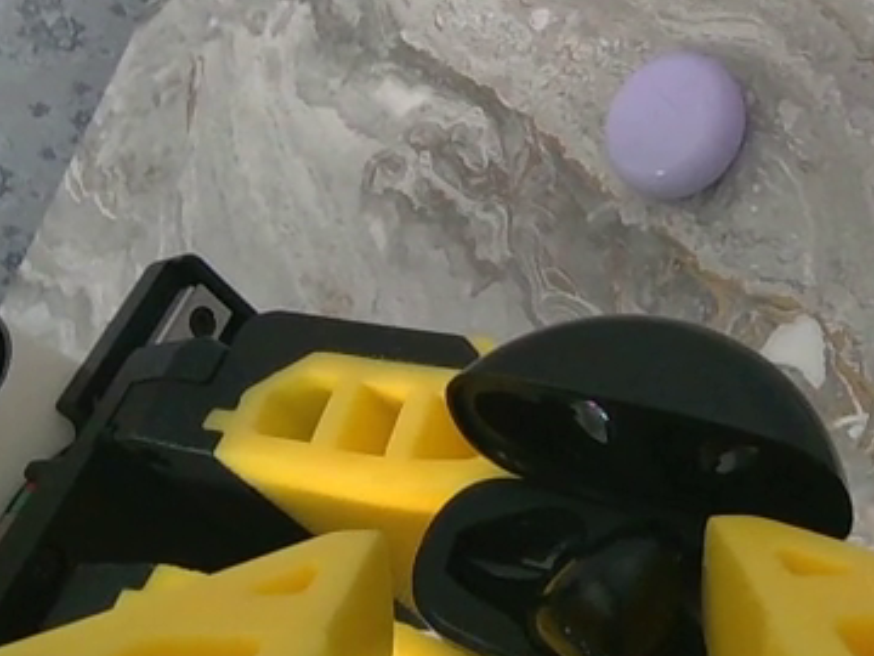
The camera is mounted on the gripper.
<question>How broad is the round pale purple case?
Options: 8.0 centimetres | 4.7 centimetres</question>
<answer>4.7 centimetres</answer>
